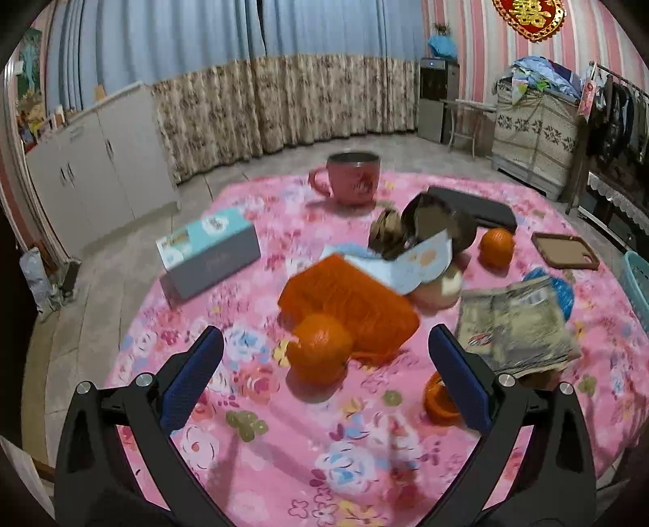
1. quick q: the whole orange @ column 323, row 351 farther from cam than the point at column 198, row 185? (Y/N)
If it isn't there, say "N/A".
N
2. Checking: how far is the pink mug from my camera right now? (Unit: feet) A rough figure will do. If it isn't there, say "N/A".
roughly 1 foot
